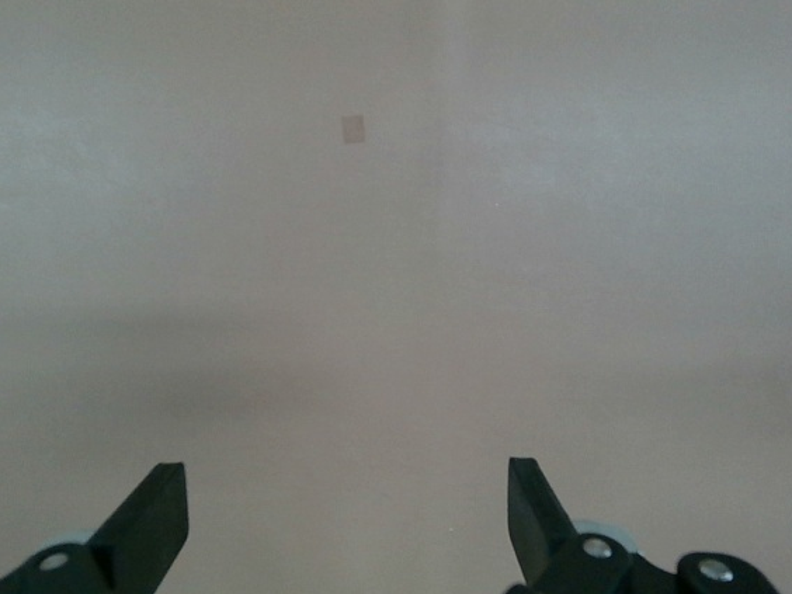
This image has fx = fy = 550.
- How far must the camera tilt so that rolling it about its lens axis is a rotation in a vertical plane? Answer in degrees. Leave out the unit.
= 81
